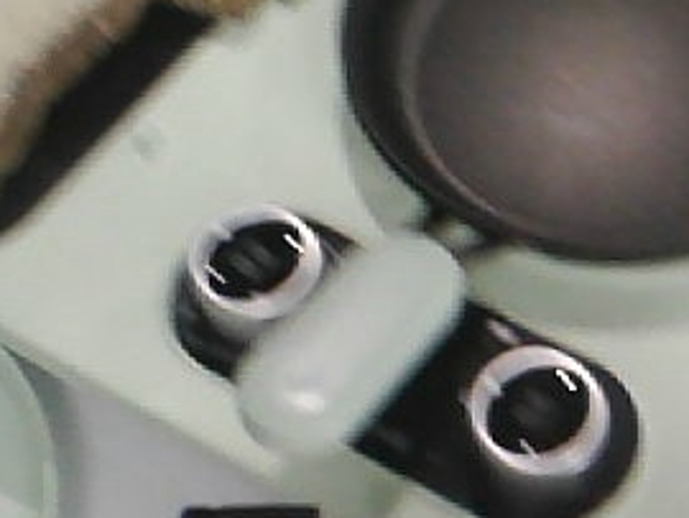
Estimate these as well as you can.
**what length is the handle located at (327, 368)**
Roughly 6.3 cm at its longest.

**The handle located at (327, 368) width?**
The handle located at (327, 368): about 2.9 cm.

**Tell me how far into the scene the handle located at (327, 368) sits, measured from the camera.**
Estimated at 28.0 cm.

